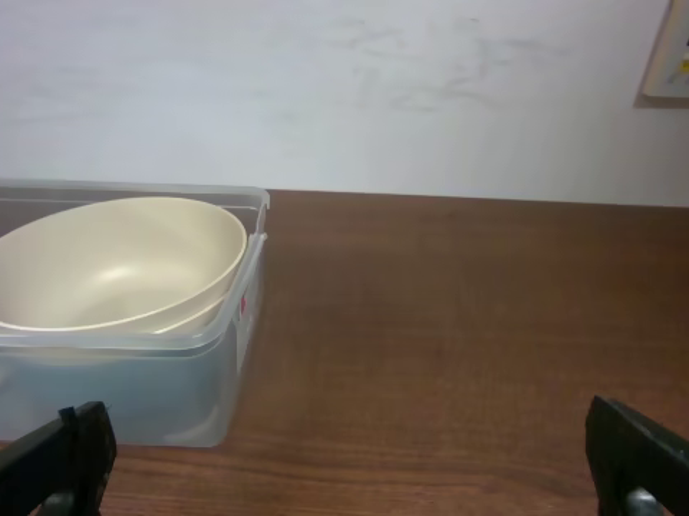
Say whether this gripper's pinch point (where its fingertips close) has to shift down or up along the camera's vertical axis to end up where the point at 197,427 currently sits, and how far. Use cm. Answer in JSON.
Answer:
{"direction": "down", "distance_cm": 6.4}

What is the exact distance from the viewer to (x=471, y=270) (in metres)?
0.467

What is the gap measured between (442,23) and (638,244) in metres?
0.335

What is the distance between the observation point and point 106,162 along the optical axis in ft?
2.049

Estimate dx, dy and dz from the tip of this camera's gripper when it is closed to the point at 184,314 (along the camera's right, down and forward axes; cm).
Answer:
(-8.8, -0.3, 16.5)

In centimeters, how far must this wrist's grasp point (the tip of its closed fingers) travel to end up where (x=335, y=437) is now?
21.1

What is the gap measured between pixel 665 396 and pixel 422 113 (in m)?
0.394

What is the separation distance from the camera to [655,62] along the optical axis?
20.71 inches

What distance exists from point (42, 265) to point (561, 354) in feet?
1.293

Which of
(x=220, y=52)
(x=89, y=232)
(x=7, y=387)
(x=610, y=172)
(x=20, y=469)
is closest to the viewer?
(x=20, y=469)

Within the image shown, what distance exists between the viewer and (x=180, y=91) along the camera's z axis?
1.885ft

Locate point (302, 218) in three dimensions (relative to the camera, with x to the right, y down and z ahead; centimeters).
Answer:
(-5.0, -4.7, 55.2)

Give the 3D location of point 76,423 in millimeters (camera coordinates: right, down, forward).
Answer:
(-48, 30, 83)

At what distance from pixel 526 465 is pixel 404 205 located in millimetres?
371

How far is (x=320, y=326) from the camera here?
0.384 m

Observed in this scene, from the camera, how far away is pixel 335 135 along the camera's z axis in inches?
23.49

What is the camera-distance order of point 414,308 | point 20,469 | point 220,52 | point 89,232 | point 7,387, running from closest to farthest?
point 20,469, point 7,387, point 89,232, point 414,308, point 220,52

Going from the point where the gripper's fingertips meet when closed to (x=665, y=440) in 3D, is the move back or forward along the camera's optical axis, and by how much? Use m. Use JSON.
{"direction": "back", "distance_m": 0.020}

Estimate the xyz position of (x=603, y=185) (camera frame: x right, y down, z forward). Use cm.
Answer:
(34.2, -9.6, 61.5)

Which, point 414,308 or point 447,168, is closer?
point 414,308

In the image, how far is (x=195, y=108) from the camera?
584 millimetres

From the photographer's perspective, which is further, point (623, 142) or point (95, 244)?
point (623, 142)

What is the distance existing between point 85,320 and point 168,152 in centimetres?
33.9

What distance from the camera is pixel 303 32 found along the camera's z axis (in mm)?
538

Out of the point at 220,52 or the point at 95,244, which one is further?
the point at 220,52

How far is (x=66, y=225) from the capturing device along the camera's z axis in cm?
34.3

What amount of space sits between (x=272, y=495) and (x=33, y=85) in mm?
590
